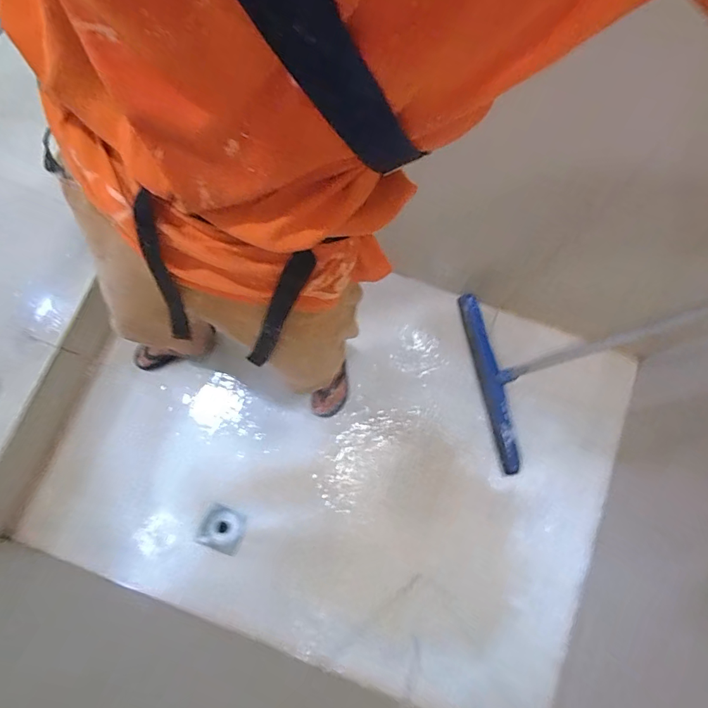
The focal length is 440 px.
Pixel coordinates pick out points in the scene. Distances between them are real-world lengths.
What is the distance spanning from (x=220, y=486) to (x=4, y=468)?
0.531m

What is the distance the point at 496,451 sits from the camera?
1282 mm

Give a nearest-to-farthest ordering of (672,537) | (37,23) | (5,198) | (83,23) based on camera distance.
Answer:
1. (83,23)
2. (37,23)
3. (672,537)
4. (5,198)

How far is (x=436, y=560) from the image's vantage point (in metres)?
1.219

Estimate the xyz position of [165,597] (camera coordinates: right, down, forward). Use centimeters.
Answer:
(-51.1, 66.1, 120.0)

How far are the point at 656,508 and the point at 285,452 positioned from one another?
0.984m

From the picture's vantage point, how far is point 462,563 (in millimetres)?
1225

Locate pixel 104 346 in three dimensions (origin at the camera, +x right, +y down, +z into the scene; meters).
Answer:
(-0.715, -0.023, 1.266)

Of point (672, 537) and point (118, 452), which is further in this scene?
point (118, 452)

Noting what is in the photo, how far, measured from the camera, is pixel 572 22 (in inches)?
8.55

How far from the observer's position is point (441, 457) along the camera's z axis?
129.8cm

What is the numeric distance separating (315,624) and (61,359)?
0.963 metres

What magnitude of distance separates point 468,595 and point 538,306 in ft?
2.728

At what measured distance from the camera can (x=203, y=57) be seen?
0.234 metres

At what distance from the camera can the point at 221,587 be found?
3.886ft

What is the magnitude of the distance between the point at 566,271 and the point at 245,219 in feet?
3.731

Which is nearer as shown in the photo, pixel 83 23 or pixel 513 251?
pixel 83 23

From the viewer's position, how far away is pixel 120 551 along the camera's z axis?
1202 mm

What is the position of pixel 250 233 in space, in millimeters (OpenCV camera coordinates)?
(-83, -96, 355)

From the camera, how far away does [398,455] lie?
1.295 metres

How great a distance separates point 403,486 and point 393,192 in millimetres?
1038

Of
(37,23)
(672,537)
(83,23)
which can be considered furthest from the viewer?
(672,537)

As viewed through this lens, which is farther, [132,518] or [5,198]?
[5,198]
